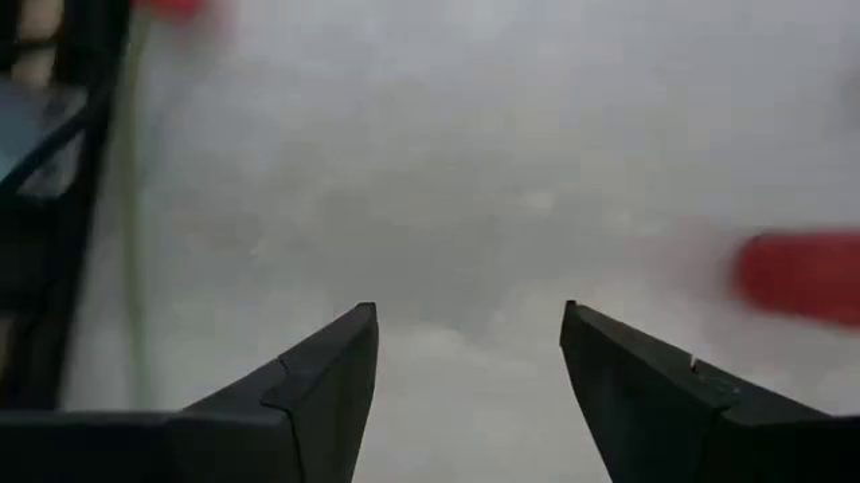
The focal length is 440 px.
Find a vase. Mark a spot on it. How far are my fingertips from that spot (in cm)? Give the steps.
Where the fingertips would meet: pixel (474, 322), depth ~ 11.0 cm
Vase: pixel (800, 275), depth ~ 21.9 cm
Forward = object depth - fingertip depth = 21.9 - 11.0 = 10.9 cm
Right of the fingertips ~ 17.6 cm
Down from the fingertips ~ -0.4 cm
Distance = sqrt(forward**2 + right**2 + down**2) = sqrt(10.9**2 + 17.6**2 + (-0.4)**2) = 20.7 cm
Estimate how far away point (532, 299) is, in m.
0.251
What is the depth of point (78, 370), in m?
0.238
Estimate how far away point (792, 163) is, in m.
0.256
